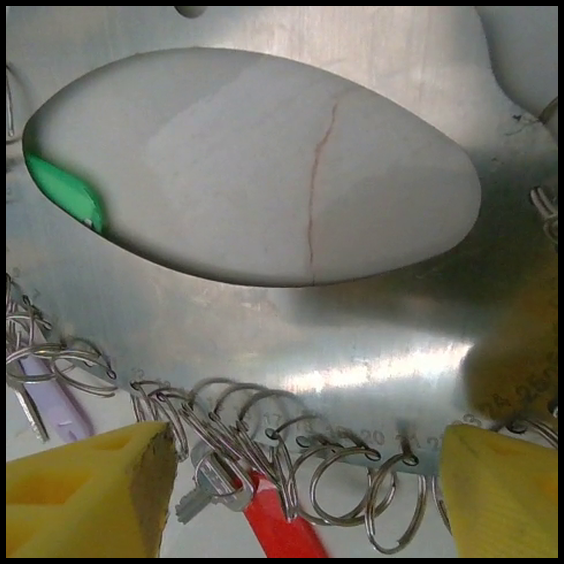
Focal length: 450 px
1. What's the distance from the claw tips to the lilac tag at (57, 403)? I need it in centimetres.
The lilac tag at (57, 403) sits 12.3 centimetres from the gripper's fingertips.
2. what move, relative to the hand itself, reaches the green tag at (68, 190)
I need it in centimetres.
Seen from the gripper's frame, the fingertips reach the green tag at (68, 190) by moving 6.5 centimetres left, 4.0 centimetres up and 5.0 centimetres forward.
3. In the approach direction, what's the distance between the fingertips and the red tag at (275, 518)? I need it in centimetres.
In the pointing direction, the distance still to close between the jaws and the red tag at (275, 518) is 2.5 centimetres.
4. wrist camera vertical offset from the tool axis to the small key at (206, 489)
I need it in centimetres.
The gripper-frame vertical offset from the gripper line to the small key at (206, 489) comes out to 5.8 centimetres down.
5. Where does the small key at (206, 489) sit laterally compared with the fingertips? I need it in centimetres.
Compared with the fingertips, the small key at (206, 489) sits off to the side by 3.4 centimetres left.
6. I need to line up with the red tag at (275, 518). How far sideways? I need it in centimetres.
Seen from the wrist camera, the red tag at (275, 518) is offset from the fingertips by 1.0 centimetres left.
